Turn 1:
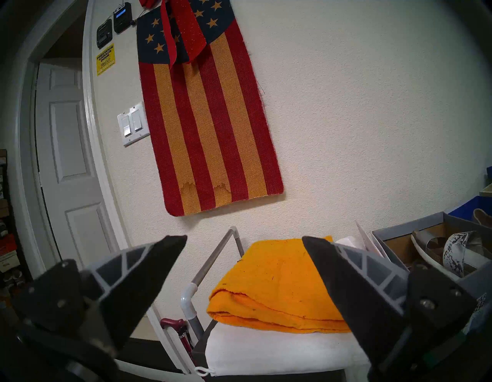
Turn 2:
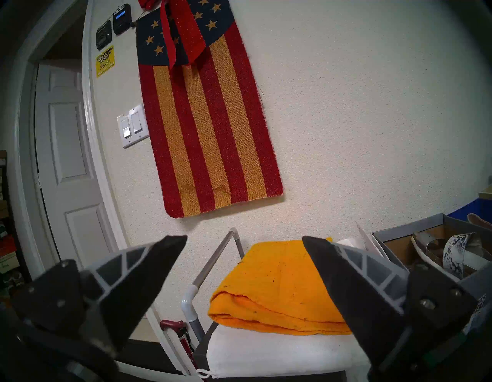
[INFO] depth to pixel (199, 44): 18.3 inches.
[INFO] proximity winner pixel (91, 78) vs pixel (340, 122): Pixel (340, 122).
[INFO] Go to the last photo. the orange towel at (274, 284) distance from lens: 9.2 inches.
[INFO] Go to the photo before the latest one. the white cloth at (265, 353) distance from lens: 6.5 inches.
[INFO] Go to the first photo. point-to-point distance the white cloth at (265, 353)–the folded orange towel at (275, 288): 2.9 inches.
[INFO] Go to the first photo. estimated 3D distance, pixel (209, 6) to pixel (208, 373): 32.4 inches.
